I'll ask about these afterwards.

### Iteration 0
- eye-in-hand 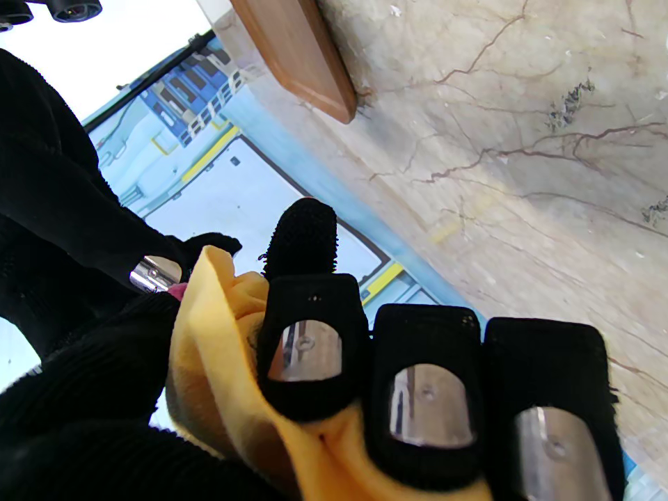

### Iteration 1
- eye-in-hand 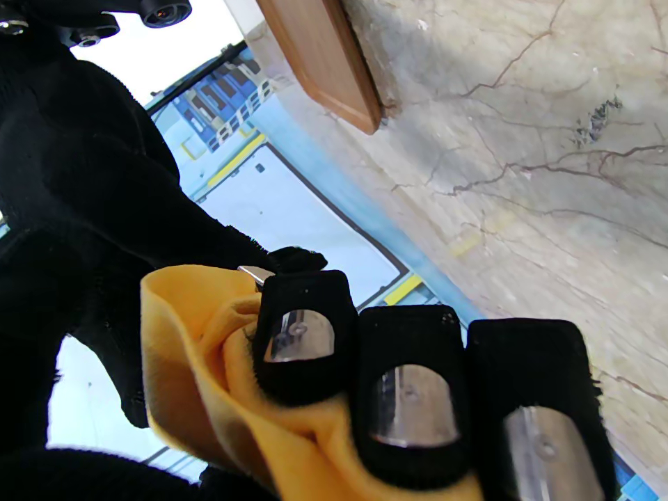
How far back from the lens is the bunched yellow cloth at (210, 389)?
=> About 93 mm from the camera.
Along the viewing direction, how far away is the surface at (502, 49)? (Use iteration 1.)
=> Roughly 178 mm.
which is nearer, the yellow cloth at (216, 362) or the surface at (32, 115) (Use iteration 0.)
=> The yellow cloth at (216, 362) sits closer.
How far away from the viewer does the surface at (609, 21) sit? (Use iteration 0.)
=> Roughly 124 mm.
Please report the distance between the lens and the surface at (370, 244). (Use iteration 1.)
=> I'd say 617 mm.
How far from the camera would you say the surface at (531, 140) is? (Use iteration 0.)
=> About 192 mm.
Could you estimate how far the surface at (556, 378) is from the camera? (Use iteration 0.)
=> Around 85 mm.
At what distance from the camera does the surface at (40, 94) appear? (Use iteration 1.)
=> It's about 125 mm away.
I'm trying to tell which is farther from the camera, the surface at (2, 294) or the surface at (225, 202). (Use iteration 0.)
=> The surface at (225, 202) is farther.
